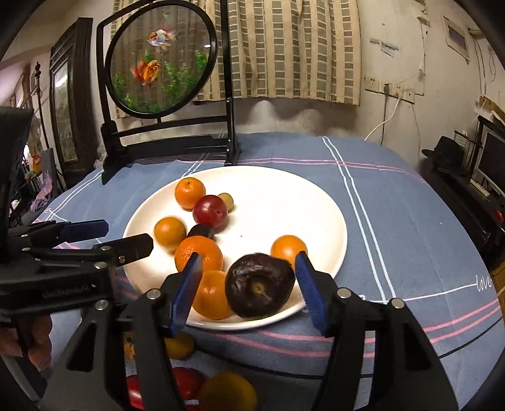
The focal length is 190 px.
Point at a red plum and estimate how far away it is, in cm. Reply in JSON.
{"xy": [210, 211], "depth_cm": 21.6}
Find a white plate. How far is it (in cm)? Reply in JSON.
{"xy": [315, 202], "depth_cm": 24.0}
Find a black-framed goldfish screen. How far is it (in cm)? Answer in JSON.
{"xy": [161, 63], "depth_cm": 30.3}
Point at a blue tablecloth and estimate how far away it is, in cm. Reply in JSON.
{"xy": [394, 221], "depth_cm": 21.4}
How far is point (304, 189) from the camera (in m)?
0.262
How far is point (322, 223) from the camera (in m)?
0.216
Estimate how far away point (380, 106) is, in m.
0.762
